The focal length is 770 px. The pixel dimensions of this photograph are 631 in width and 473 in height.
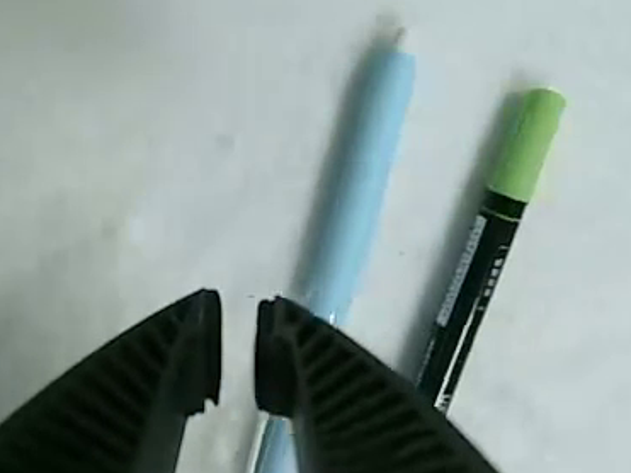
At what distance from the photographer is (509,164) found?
195 millimetres

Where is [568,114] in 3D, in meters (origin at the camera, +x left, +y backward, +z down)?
(-0.061, -0.194, -0.030)

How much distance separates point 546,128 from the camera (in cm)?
19.1

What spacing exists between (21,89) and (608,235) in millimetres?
152

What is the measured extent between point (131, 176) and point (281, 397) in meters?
0.094

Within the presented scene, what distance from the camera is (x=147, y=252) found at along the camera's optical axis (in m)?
0.201

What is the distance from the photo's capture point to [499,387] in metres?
0.214

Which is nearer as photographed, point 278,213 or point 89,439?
point 89,439

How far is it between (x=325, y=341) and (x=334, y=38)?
0.303ft

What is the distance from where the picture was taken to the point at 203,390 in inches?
4.94

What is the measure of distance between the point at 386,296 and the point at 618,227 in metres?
0.060

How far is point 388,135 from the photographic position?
0.193 m

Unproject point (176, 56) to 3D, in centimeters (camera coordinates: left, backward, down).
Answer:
(3.5, -18.8, -4.5)

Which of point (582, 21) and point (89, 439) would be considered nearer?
point (89, 439)

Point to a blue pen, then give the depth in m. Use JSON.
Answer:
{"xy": [349, 216], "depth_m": 0.199}

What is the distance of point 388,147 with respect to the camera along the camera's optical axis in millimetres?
194

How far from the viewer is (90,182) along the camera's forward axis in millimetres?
195

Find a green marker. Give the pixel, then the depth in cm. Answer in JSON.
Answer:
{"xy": [483, 250], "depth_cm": 20.1}
